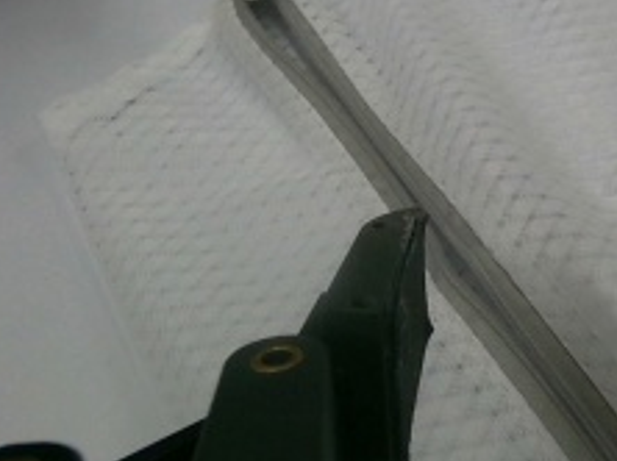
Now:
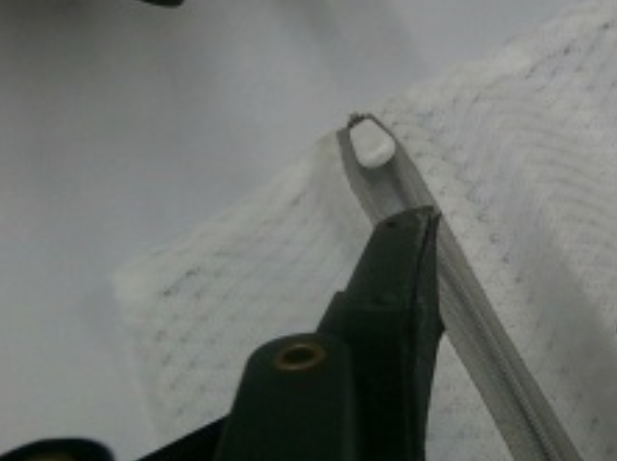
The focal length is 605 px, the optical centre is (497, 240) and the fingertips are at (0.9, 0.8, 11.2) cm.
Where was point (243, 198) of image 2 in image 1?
[151, 48]
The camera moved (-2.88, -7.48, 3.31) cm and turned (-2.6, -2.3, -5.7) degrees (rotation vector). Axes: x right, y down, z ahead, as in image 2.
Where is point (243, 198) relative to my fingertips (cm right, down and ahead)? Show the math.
Same point in image 1: (151, 48)
Lens distortion: small
With the camera's turn undone = (151, 48) rotated by (2.6, 2.3, 5.7) degrees = (199, -10)
Shift in y = -10 − 198 = -208 px
Pixels from centre = -10 − 240 = -250 px
Depth = (focal length × move down − pixels from centre × move ahead) / shift = (605 × (-7.48) − (-250) × 3.31) / (-208) = (-4525.4 − (-827.5)) / (-208) = -3697.9 / (-208) = 17.8 cm
Right of the camera = (x − centre x) × depth / focal length = (243 − 497) × 17.8 / 605 = -7.5 cm
Down from the camera = (y − centre y) × depth / focal length = (198 − 240) × 17.8 / 605 = -1.2 cm
From the fingertips = (right, down, depth) − fingertips = (-7.5, -1.2, 17.8) − (0.9, 0.8, 11.2) = (-8.4, -2.0, 6.6) cm
If I closed now, would that point be between the fingertips? no
